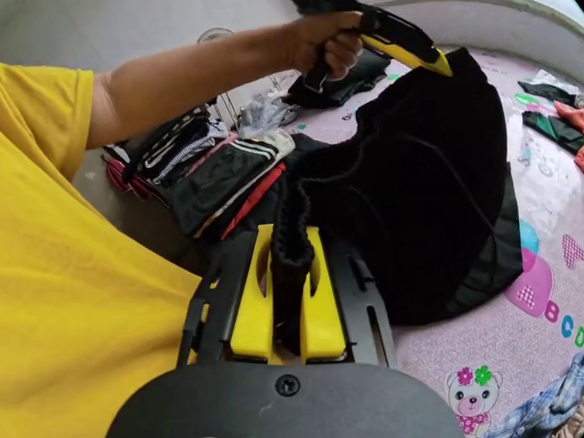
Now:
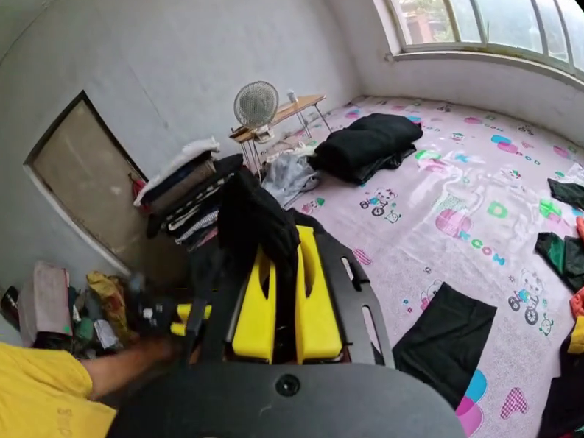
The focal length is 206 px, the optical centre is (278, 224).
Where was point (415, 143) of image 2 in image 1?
[385, 70]
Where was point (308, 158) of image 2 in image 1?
[282, 99]
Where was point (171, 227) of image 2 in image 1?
[148, 164]
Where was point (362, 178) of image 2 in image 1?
[340, 99]
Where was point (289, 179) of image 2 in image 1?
[266, 119]
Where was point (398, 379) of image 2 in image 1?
on the gripper
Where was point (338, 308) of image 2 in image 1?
on the gripper
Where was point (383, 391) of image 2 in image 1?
on the gripper
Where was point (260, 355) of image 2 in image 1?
on the gripper
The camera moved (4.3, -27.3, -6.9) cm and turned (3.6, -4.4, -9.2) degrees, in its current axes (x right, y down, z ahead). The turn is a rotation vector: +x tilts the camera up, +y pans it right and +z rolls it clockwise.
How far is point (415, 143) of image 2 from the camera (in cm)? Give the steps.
Match in image 1: (385, 70)
Lens distortion: too large to triangulate
Estimated depth ≈ 106.0 cm
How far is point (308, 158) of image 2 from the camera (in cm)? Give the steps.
Match in image 1: (282, 99)
Lens distortion: too large to triangulate
Estimated depth ≈ 124.0 cm
